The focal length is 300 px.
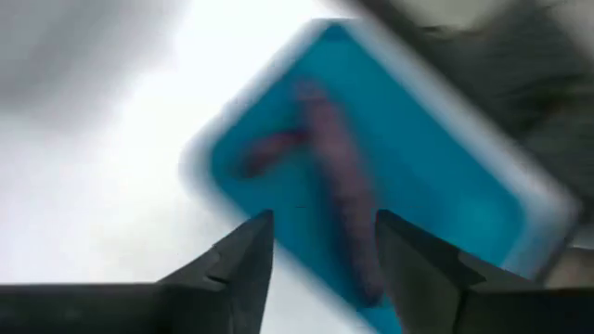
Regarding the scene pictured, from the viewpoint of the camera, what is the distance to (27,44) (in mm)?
202

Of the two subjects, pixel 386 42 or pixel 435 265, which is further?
pixel 386 42

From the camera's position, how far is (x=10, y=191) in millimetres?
200

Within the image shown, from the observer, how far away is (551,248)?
0.849 feet

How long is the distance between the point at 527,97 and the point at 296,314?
26.1 centimetres

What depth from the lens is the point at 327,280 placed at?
233 mm

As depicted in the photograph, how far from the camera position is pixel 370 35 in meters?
0.242

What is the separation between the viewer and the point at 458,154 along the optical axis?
0.249 m

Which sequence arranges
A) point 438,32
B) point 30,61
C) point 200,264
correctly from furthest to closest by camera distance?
point 438,32
point 30,61
point 200,264

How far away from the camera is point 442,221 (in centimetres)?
24.6

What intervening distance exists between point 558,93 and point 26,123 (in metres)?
0.414

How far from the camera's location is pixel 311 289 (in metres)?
0.232

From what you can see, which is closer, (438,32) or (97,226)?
(97,226)

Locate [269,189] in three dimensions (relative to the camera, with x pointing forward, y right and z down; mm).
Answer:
(228, -21, 16)

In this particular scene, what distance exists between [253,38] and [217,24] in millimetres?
29

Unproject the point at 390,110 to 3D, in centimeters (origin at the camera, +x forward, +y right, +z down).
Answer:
(24.1, 7.5, -4.7)

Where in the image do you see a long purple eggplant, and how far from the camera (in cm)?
(339,186), 22.5 cm

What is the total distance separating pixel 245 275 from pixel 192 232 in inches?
6.57
